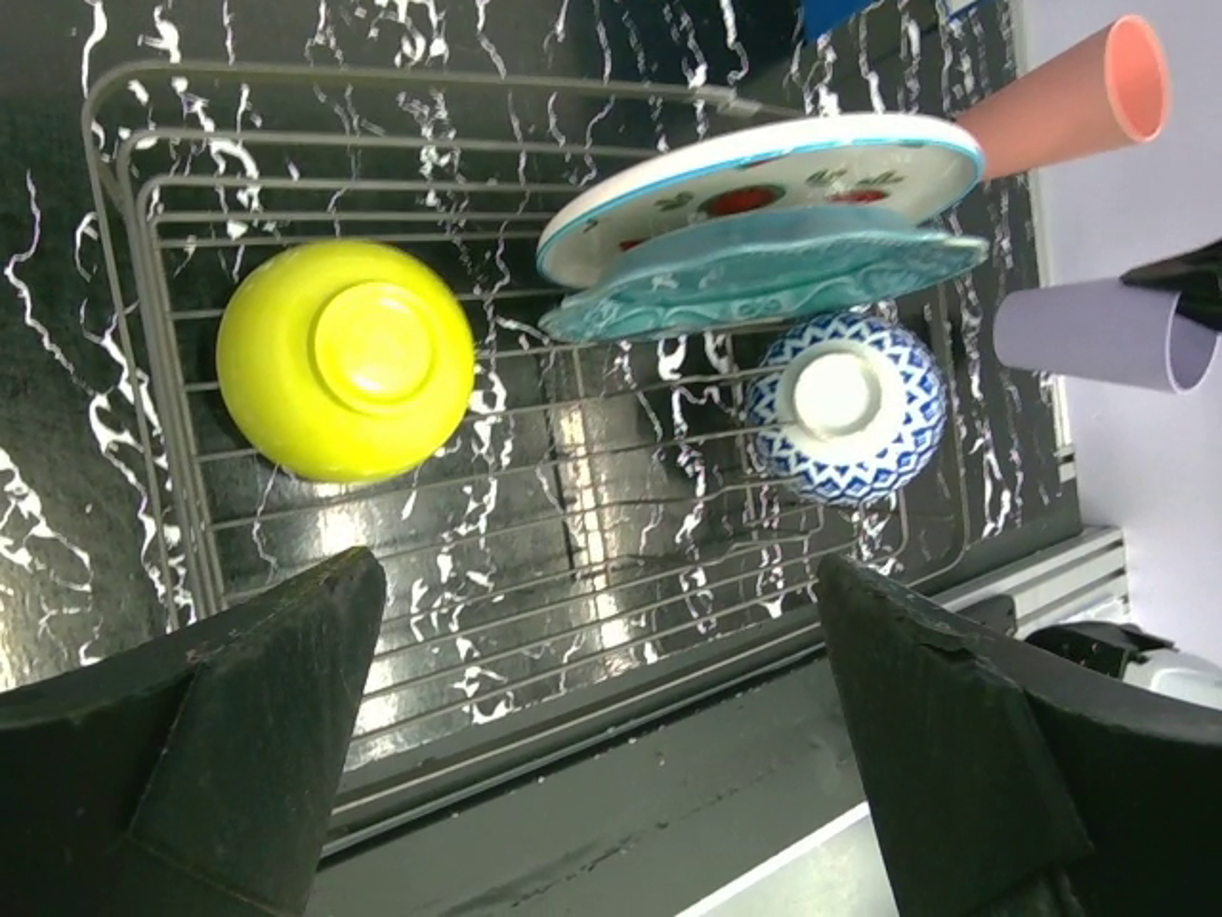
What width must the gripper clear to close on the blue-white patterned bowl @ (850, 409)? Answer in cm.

10.6 centimetres

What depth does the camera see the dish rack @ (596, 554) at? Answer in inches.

17.3 inches

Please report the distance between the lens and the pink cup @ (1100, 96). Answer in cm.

51.2 centimetres

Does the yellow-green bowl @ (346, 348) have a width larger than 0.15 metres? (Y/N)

N

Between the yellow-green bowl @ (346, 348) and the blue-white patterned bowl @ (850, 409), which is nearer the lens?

the yellow-green bowl

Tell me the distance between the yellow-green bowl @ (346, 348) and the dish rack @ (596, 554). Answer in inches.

8.0 inches

